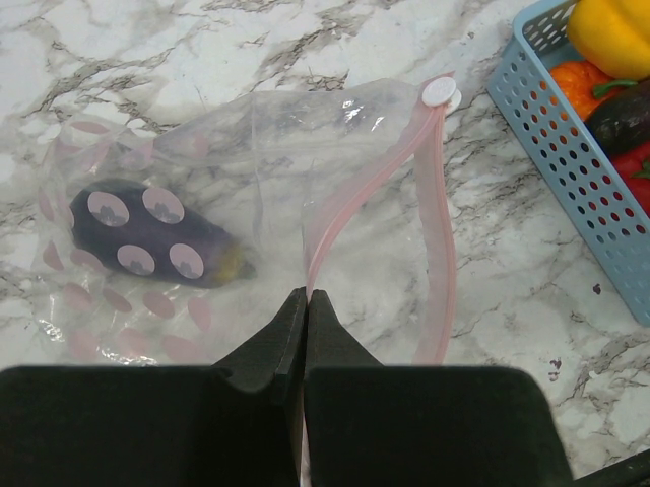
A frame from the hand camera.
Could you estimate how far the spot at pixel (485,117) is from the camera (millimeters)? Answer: Depth: 386 mm.
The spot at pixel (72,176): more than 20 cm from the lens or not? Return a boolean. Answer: true
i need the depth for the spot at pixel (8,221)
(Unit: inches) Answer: Approximately 14.4 in.
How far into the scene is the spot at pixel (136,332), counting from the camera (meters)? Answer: The spot at pixel (136,332) sits about 0.348 m away.
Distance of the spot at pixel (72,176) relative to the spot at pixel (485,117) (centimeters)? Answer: Estimated: 39.7 cm.
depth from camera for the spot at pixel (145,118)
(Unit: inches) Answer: Close to 15.0 in.
